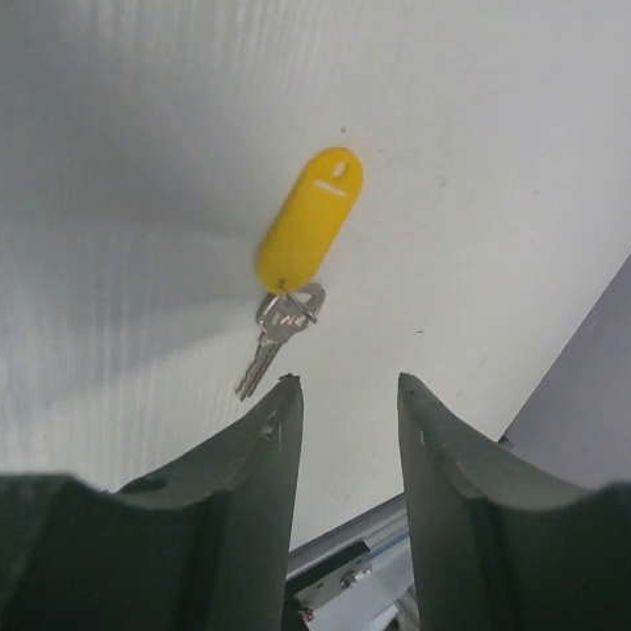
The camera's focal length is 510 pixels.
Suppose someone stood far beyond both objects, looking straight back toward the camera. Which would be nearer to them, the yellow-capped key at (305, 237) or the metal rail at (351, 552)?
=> the metal rail
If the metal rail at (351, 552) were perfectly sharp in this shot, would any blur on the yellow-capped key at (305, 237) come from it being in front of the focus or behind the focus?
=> in front of the focus
